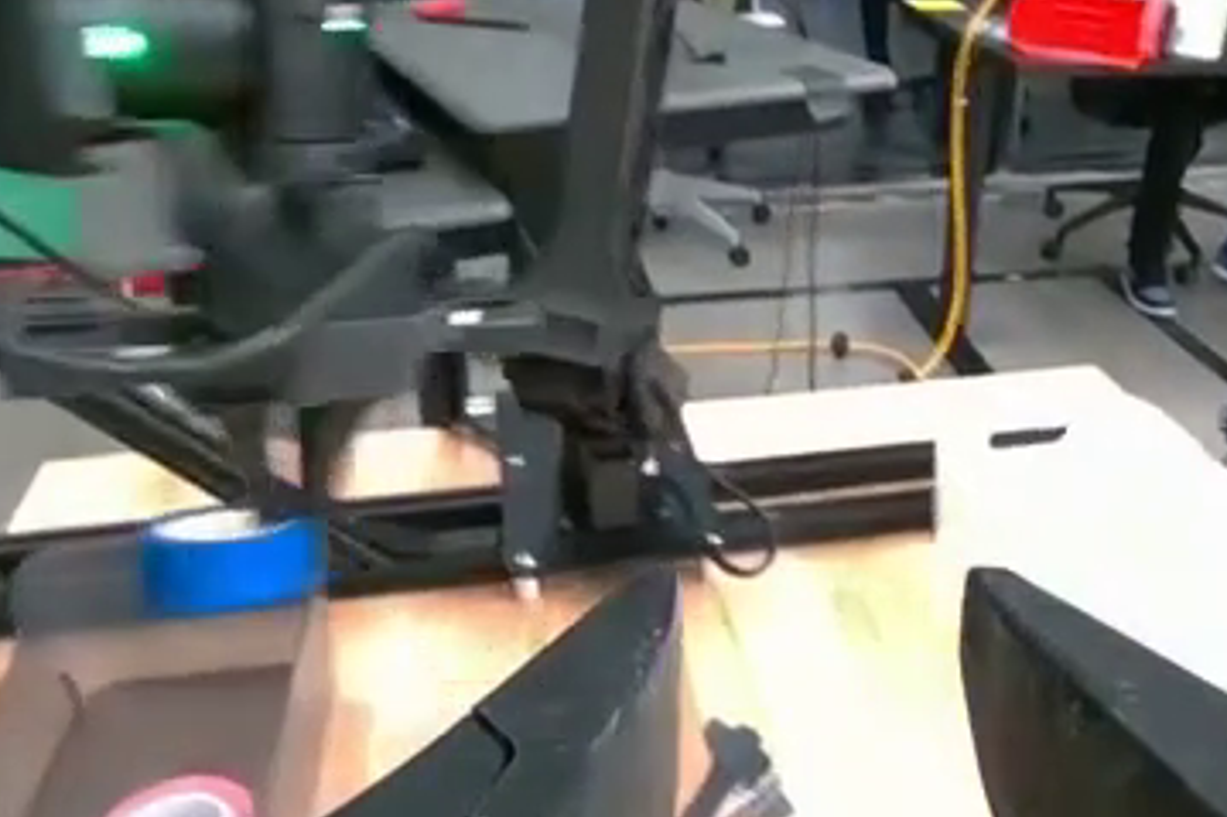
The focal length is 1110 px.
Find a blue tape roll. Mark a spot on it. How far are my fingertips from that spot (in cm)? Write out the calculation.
Where the fingertips would meet: pixel (839, 607), depth ≈ 10.9 cm
Blue tape roll: pixel (227, 562), depth ≈ 42.2 cm
Ahead = object depth - fingertip depth = 42.2 - 10.9 = 31.3 cm
Right of the fingertips ≈ -20.4 cm
Down from the fingertips ≈ 3.6 cm
Distance = sqrt(ahead^2 + right^2 + down^2) = sqrt(31.3^2 + (-20.4)^2 + 3.6^2) = 37.5 cm
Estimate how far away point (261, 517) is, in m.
0.432
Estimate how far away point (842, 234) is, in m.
3.404
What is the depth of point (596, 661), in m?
0.083
